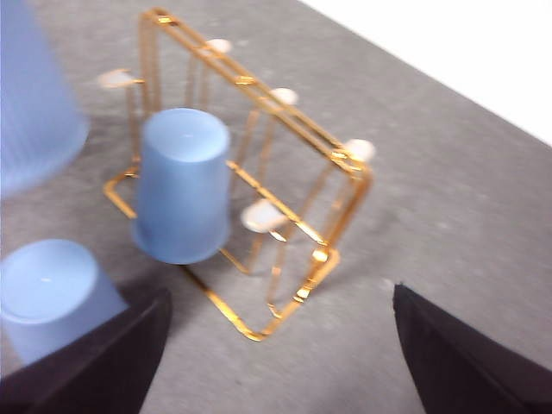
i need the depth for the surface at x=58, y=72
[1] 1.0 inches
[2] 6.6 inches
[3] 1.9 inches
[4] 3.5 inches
2
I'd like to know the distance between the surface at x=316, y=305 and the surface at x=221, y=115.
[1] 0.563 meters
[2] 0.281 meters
2
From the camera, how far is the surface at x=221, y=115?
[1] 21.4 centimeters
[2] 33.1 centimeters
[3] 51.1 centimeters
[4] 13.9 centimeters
3
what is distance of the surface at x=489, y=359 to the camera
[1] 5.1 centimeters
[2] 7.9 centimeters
2
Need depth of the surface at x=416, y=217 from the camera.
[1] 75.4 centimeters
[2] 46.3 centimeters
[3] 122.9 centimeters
2
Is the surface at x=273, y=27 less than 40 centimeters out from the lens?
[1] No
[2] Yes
1
